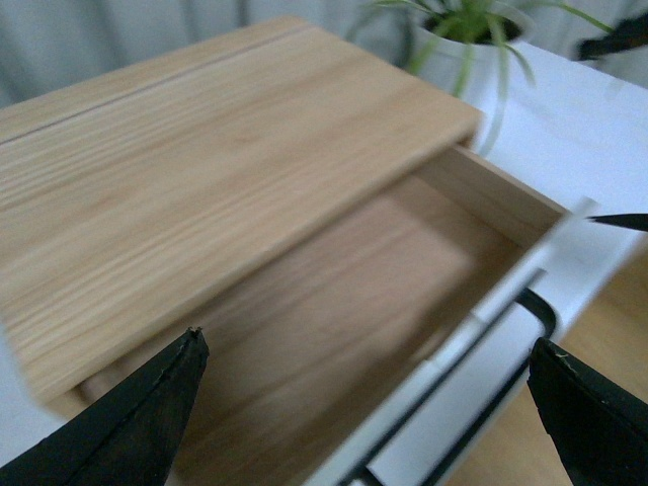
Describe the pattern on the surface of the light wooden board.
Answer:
It has a streaky wood grain pattern.
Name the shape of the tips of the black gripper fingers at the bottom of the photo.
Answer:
Tapered and pointed
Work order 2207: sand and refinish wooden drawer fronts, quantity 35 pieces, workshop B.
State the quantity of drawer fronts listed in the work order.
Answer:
The work order lists 35 pieces.
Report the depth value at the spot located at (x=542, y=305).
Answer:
28.0cm.
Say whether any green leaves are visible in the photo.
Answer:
Yes, long green leaves are visible at the top of the photo.
